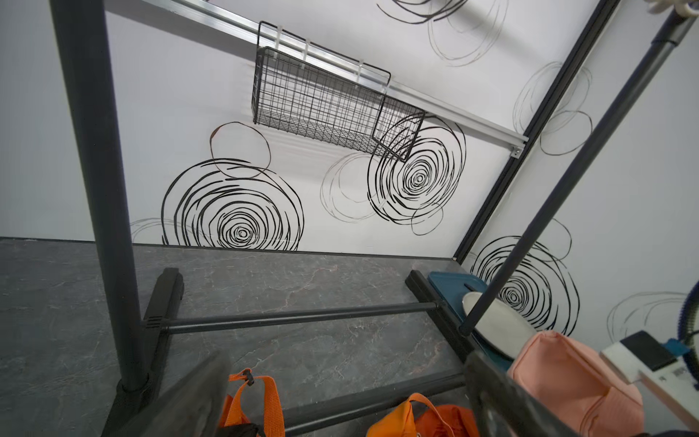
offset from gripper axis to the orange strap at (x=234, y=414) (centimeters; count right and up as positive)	-12.1, -20.3
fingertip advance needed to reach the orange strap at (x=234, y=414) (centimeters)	8.3
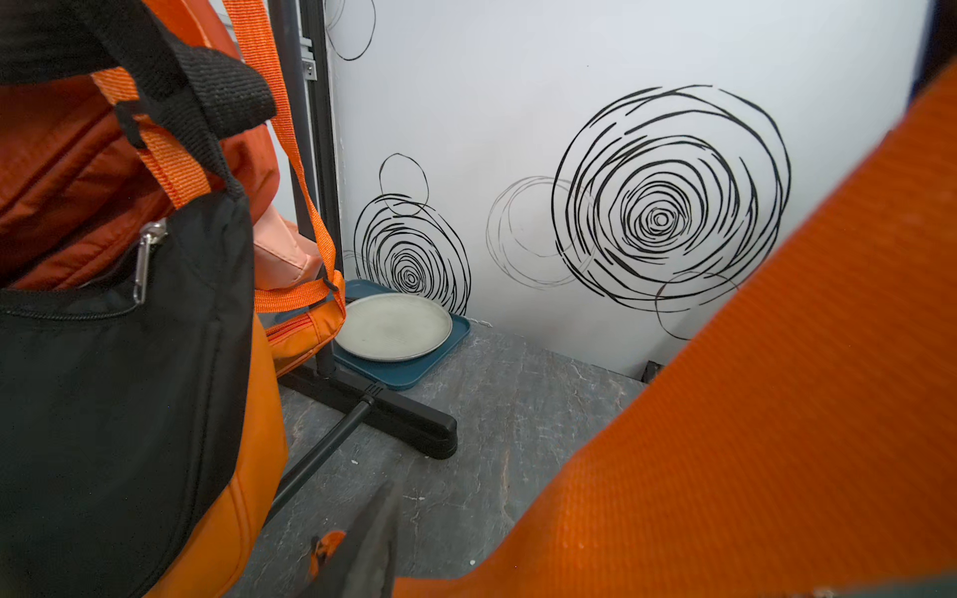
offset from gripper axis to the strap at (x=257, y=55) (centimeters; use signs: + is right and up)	-14.0, +12.5
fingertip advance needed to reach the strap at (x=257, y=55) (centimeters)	19.7
